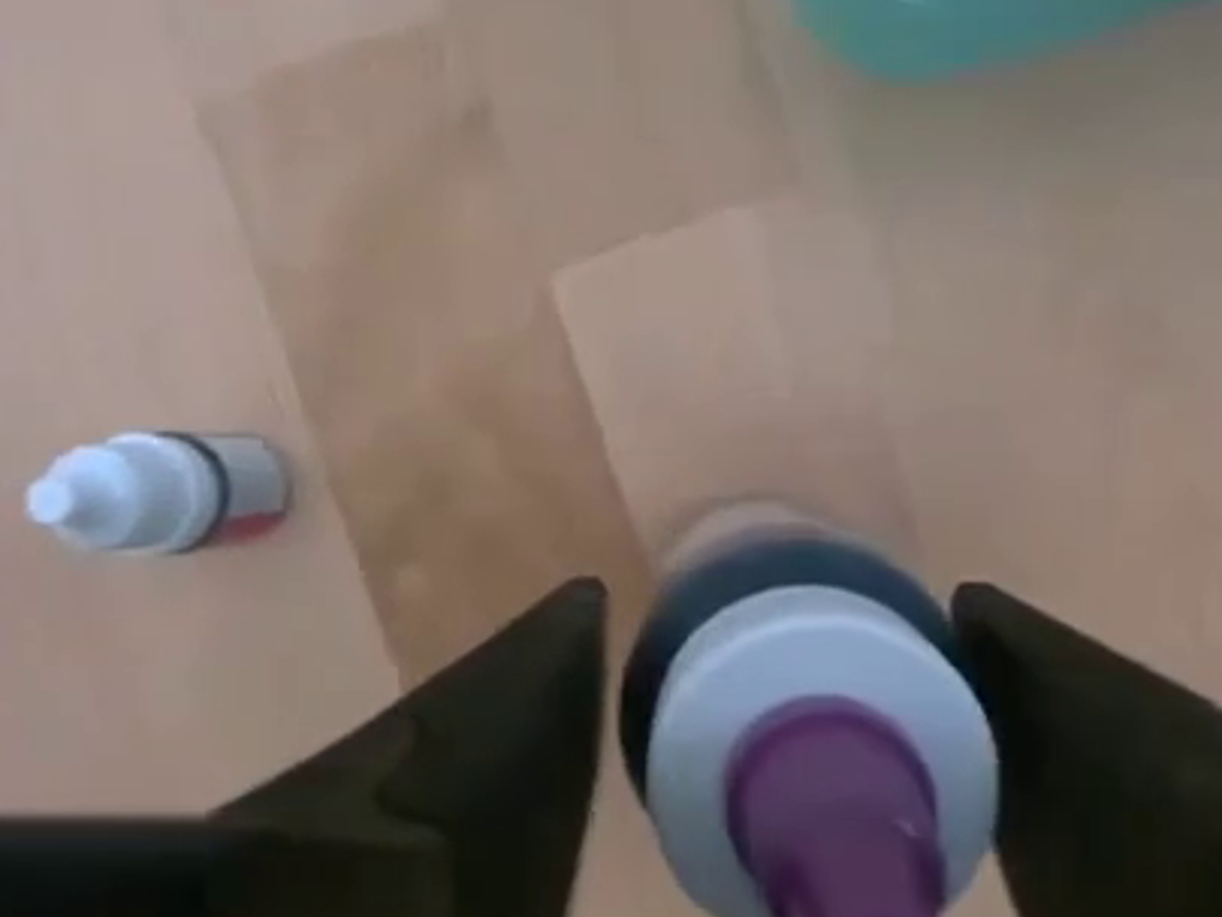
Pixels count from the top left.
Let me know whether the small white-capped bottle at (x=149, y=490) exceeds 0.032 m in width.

no

